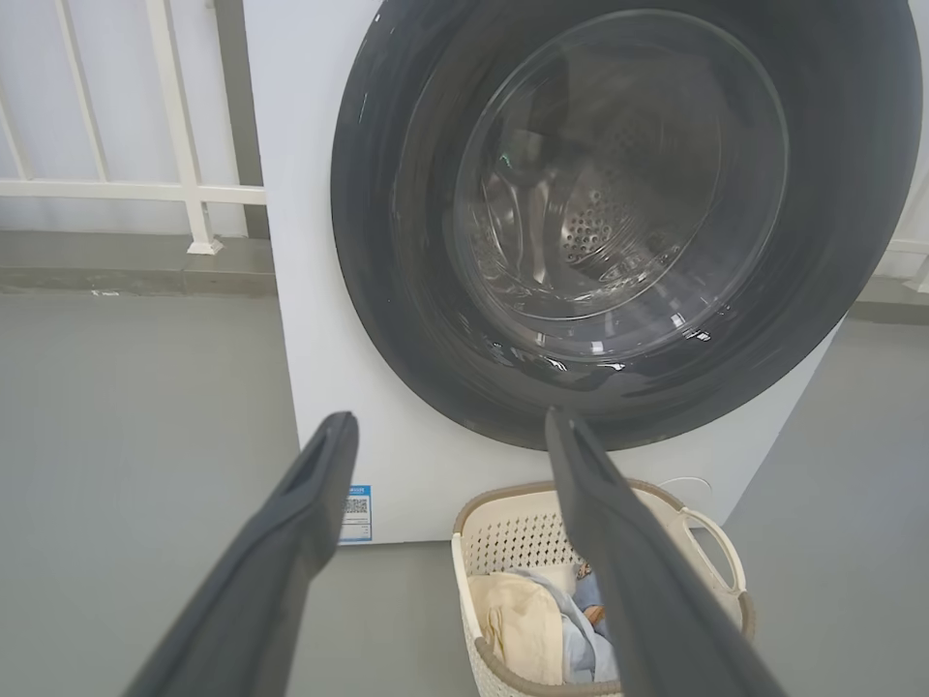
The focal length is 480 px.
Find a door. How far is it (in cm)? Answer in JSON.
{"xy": [389, 289], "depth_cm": 40.3}
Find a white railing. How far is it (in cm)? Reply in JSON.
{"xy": [39, 188], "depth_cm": 103.7}
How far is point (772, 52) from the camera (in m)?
0.353
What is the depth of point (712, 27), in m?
0.356
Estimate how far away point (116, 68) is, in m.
0.956
